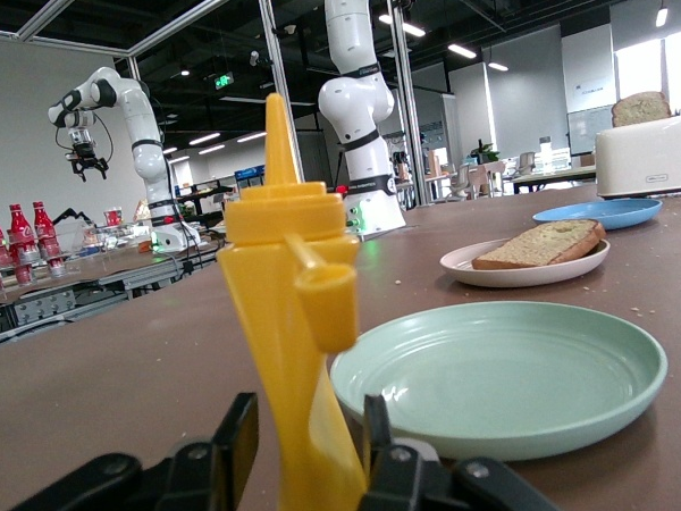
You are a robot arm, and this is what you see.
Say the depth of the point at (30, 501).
roughly 97 millimeters

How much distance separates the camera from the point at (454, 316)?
roughly 373 millimeters

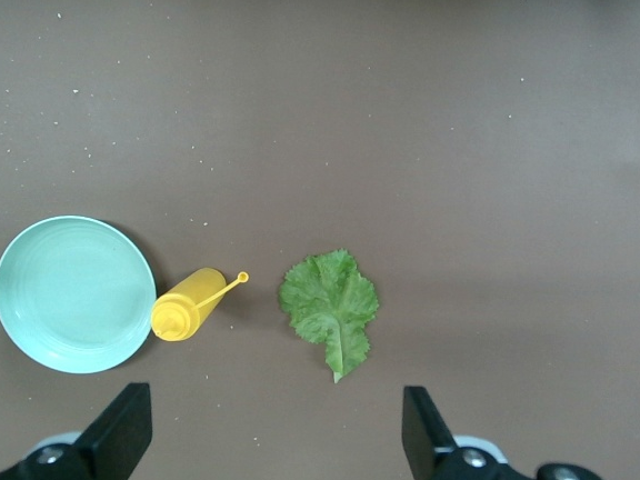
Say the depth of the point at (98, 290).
roughly 537 millimeters

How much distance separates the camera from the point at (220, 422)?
roughly 569 millimeters

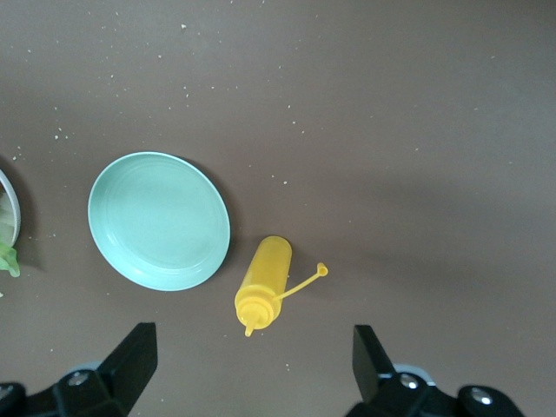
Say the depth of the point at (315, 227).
roughly 454 millimeters

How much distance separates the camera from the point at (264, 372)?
roughly 539 millimeters

